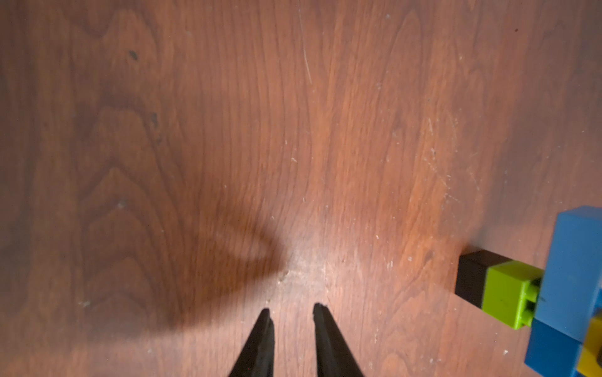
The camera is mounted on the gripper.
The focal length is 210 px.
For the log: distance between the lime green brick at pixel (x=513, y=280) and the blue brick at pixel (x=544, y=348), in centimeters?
3.7 cm
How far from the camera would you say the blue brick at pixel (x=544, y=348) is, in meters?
0.126 m
